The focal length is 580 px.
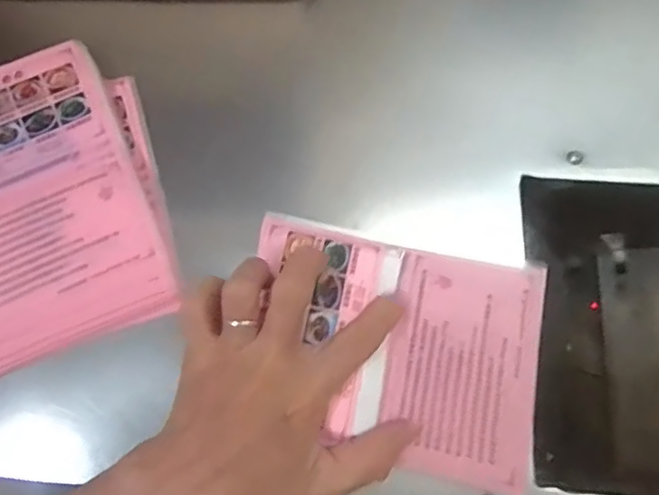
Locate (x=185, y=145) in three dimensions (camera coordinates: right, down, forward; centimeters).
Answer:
(-17.7, -12.5, 68.6)

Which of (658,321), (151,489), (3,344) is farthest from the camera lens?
(658,321)

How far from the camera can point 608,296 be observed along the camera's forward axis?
0.51 meters

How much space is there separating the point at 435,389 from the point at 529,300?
7.1 centimetres

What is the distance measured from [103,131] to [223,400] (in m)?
0.18

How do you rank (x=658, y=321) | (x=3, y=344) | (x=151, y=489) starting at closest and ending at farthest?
(x=151, y=489) < (x=3, y=344) < (x=658, y=321)

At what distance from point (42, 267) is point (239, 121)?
1.389ft

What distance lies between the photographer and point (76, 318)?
311 mm

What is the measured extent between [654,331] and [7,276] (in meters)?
0.48

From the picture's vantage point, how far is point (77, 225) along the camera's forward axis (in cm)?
32.1

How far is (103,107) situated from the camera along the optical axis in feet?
1.14

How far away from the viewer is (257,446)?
0.28 m

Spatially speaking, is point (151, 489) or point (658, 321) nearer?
point (151, 489)

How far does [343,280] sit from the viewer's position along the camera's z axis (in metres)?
0.33

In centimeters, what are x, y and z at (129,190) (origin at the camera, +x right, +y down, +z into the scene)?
(-11.9, -3.4, 33.2)

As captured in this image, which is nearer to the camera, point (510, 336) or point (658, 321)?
point (510, 336)

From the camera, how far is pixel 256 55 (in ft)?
2.10

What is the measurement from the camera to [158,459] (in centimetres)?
27.4

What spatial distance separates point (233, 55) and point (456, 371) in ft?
1.50

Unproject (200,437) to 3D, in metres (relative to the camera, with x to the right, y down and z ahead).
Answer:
(-0.062, 0.090, 0.275)

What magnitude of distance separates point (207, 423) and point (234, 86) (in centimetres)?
48.3

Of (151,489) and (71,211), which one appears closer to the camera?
(151,489)

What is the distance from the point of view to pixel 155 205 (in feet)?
1.12
